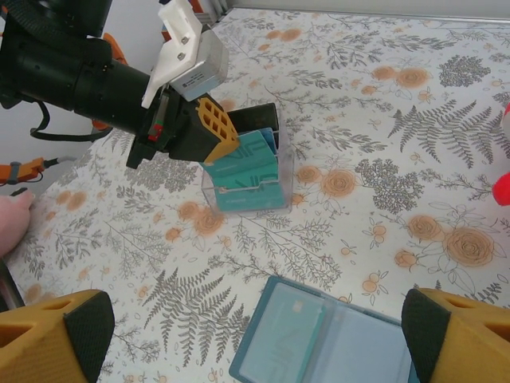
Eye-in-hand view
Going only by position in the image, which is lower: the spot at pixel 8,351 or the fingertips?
The spot at pixel 8,351
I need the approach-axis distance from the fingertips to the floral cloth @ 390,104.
14.2 in
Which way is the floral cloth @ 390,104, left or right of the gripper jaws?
Right
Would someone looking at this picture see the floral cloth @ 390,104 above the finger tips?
Yes
